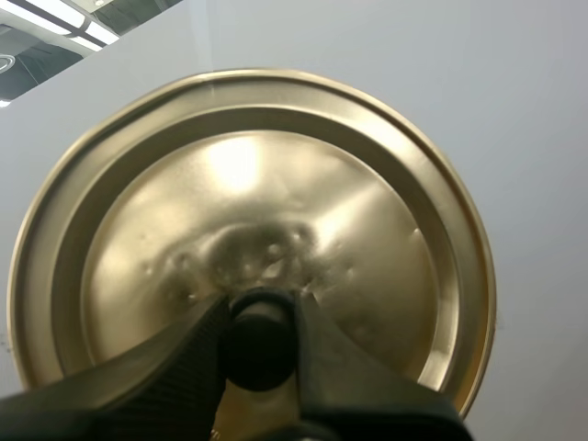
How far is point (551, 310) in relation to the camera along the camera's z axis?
0.961ft

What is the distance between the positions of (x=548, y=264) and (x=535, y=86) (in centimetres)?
15.2

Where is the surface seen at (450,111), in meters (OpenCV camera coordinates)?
(0.126, -0.091, 0.299)

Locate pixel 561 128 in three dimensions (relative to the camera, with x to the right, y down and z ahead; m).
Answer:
(0.227, -0.079, 0.307)

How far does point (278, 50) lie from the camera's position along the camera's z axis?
298 millimetres

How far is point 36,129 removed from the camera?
11.30 inches

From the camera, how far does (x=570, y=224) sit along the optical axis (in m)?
0.296

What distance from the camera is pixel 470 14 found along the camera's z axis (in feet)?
0.997

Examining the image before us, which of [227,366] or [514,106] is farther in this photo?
[514,106]

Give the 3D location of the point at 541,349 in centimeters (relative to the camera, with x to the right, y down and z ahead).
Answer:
(19.9, 10.8, 29.2)

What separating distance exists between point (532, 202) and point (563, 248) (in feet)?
0.150

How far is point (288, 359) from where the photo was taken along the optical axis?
112 mm

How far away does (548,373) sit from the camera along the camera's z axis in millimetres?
291

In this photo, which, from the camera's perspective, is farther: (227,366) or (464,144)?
(464,144)

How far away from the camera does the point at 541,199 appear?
11.73 inches

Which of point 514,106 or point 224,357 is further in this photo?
point 514,106

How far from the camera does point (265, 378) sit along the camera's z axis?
0.369 feet

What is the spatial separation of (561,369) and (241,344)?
0.307m

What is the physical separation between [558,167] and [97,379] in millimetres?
357

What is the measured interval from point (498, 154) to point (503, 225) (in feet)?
0.198

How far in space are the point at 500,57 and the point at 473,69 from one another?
26 mm
